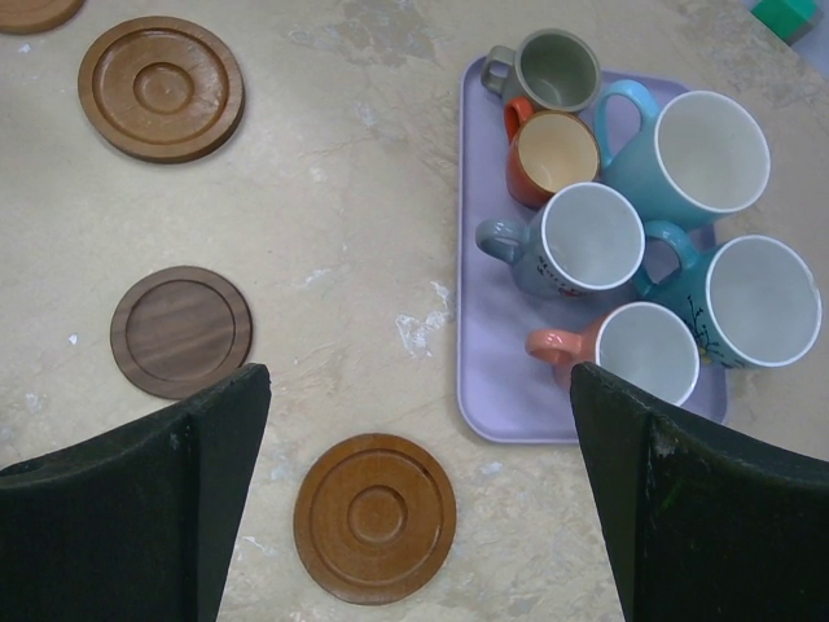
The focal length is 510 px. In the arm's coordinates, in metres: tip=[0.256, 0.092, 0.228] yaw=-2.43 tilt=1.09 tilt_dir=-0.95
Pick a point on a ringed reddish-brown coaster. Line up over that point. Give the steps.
Ringed reddish-brown coaster: pixel (376, 502)
Spot straight below the gripper: (367, 397)
Error right in the image ≈ 0.008 m
Error up in the image ≈ -0.070 m
Image right, in the arm's axes = (cos(yaw), sin(yaw)) = (cos(-2.43), sin(-2.43)) = (-0.757, -0.653)
Image up, in the arm's axes = (-sin(yaw), cos(yaw)) = (0.653, -0.757)
Move = error right × image right + error up × image up = 0.008 × (-0.757, -0.653) + (-0.070) × (0.653, -0.757) = (-0.052, 0.048) m
Goal = tip + move = (0.256, 0.092) + (-0.052, 0.048) = (0.204, 0.140) m
Distance to move = √((-0.052)² + 0.048²) = 0.071 m
Lined up already (within 0.02 m)? 0.071 ≥ 0.02, so no
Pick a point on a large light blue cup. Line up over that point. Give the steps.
Large light blue cup: pixel (694, 167)
Spot straight below the gripper: (367, 397)
Error right in the image ≈ 0.226 m
Error up in the image ≈ 0.161 m
Image right, in the arm's axes = (cos(yaw), sin(yaw)) = (cos(-2.43), sin(-2.43)) = (-0.757, -0.653)
Image up, in the arm's axes = (-sin(yaw), cos(yaw)) = (0.653, -0.757)
Move = error right × image right + error up × image up = 0.226 × (-0.757, -0.653) + 0.161 × (0.653, -0.757) = (-0.066, -0.269) m
Goal = tip + move = (0.256, 0.092) + (-0.066, -0.269) = (0.190, -0.177) m
Distance to move = √((-0.066)² + (-0.269)²) = 0.277 m
Lined up already (within 0.02 m)? 0.277 ≥ 0.02, so no
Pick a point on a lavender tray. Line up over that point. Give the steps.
Lavender tray: pixel (511, 401)
Spot straight below the gripper: (367, 397)
Error right in the image ≈ 0.106 m
Error up in the image ≈ -0.003 m
Image right, in the arm's axes = (cos(yaw), sin(yaw)) = (cos(-2.43), sin(-2.43)) = (-0.757, -0.653)
Image up, in the arm's axes = (-sin(yaw), cos(yaw)) = (0.653, -0.757)
Move = error right × image right + error up × image up = 0.106 × (-0.757, -0.653) + (-0.003) × (0.653, -0.757) = (-0.082, -0.067) m
Goal = tip + move = (0.256, 0.092) + (-0.082, -0.067) = (0.174, 0.025) m
Distance to move = √((-0.082)² + (-0.067)²) = 0.106 m
Lined up already (within 0.02 m)? 0.106 ≥ 0.02, so no
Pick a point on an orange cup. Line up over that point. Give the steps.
Orange cup: pixel (553, 149)
Spot straight below the gripper: (367, 397)
Error right in the image ≈ 0.124 m
Error up in the image ≈ 0.171 m
Image right, in the arm's axes = (cos(yaw), sin(yaw)) = (cos(-2.43), sin(-2.43)) = (-0.757, -0.653)
Image up, in the arm's axes = (-sin(yaw), cos(yaw)) = (0.653, -0.757)
Move = error right × image right + error up × image up = 0.124 × (-0.757, -0.653) + 0.171 × (0.653, -0.757) = (0.018, -0.210) m
Goal = tip + move = (0.256, 0.092) + (0.018, -0.210) = (0.274, -0.118) m
Distance to move = √(0.018² + (-0.210)²) = 0.211 m
Lined up already (within 0.02 m)? 0.211 ≥ 0.02, so no
